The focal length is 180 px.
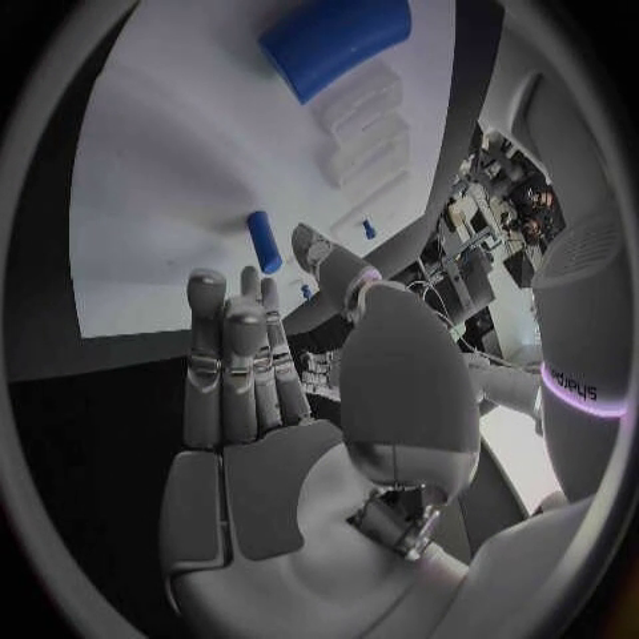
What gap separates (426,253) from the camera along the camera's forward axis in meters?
1.267

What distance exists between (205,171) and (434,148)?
228 mm

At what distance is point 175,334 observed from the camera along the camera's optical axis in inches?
8.57

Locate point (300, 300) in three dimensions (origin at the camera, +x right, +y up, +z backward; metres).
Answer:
(-0.031, 0.031, -0.376)

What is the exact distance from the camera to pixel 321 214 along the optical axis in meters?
0.178

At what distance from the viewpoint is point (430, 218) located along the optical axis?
331 mm

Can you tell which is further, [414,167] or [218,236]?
[414,167]

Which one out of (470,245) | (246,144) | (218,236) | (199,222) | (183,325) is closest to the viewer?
(246,144)

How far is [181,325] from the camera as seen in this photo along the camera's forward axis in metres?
0.208

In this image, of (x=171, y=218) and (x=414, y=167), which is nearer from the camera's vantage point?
(x=171, y=218)

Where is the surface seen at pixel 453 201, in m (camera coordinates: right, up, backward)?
(1.026, 0.695, -0.983)

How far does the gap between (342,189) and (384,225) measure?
0.129 metres

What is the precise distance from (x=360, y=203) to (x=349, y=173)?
49mm

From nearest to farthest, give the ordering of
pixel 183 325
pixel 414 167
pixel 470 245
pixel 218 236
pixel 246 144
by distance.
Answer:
pixel 246 144, pixel 218 236, pixel 414 167, pixel 183 325, pixel 470 245

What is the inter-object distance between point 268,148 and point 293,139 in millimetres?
17

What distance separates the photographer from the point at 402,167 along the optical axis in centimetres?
15.4

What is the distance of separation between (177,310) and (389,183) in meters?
0.276

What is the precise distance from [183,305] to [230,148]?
15.7cm

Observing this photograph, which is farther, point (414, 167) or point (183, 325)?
point (183, 325)

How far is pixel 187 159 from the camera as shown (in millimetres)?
70

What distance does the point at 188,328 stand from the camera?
8.87 inches

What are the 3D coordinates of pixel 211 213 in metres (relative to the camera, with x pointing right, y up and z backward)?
(-0.077, 0.062, -0.111)

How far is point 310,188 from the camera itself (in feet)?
0.459
